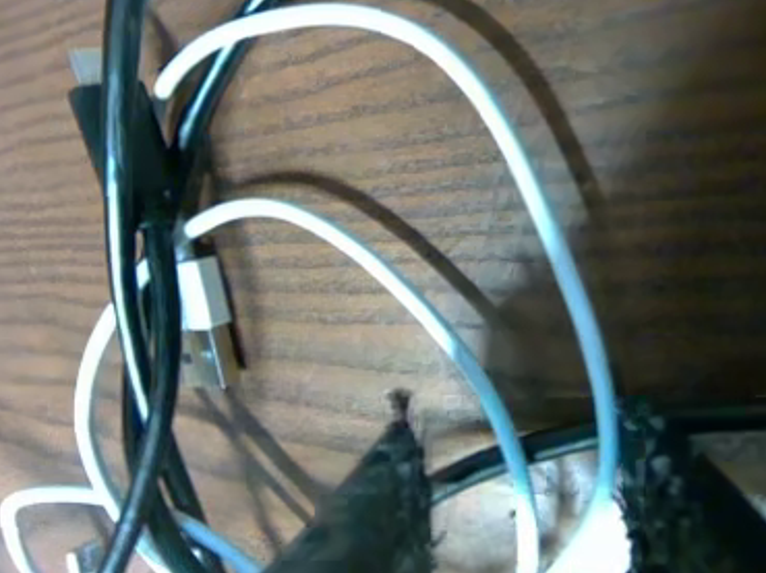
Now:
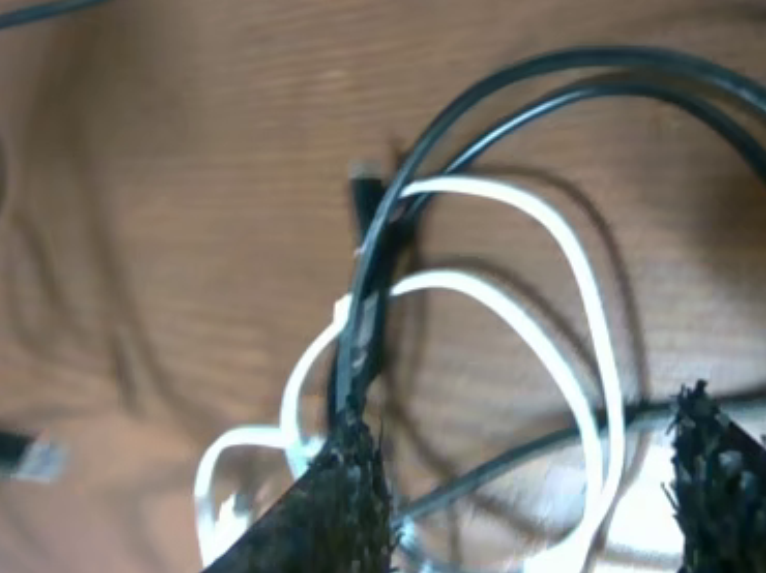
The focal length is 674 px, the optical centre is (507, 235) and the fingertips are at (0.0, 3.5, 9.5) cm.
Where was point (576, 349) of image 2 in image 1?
[480, 308]
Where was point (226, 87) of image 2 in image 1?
out of view
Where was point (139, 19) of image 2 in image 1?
out of view
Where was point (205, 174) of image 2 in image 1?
out of view
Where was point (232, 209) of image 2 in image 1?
out of view
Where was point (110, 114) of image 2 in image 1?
out of view
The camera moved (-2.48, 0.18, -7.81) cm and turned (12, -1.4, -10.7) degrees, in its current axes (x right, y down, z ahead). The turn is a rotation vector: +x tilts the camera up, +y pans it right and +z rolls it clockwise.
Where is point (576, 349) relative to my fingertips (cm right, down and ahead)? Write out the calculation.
In image 1: (480, 308)
Lens distortion: small
With the camera's turn undone = (480, 308) rotated by (-12, 1.4, 10.7) degrees = (468, 450)
Parallax in x = 468 − 576 = -108 px
Pixels from centre = 468 − 507 = -39 px
Depth = (focal length × move right − pixels from centre × move ahead) ÷ parallax = (674 × (-2.48) − (-39) × (-7.81)) ÷ (-108) = (-1671.52 − 304.59) ÷ (-108) = -1976.11 ÷ (-108) = 18.3 cm
Right of the camera = (x − centre x) × depth ÷ focal length = (576 − 507) × 18.3 ÷ 674 = 1.9 cm
Down from the camera = (y − centre y) × depth ÷ focal length = (349 − 235) × 18.3 ÷ 674 = 3.1 cm
From the fingertips = (right, down, depth) − fingertips = (1.9, 3.1, 18.3) − (0.0, 3.5, 9.5) = (1.9, -0.4, 8.8) cm
Between the fingers? no
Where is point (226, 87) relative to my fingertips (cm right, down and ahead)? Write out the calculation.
In image 1: out of view, so can't triangulate
Depth ≈ 25.0 cm
Right of the camera = (x − centre x) × depth ÷ focal length = (226 − 507) × 25.0 ÷ 674 = -10.4 cm
Down from the camera = (y − centre y) × depth ÷ focal length = (87 − 235) × 25.0 ÷ 674 = -5.5 cm
From the fingertips = (right, down, depth) − fingertips = (-10.4, -5.5, 25.0) − (0.0, 3.5, 9.5) = (-10.4, -9.0, 15.5) cm
Between the fingers? no
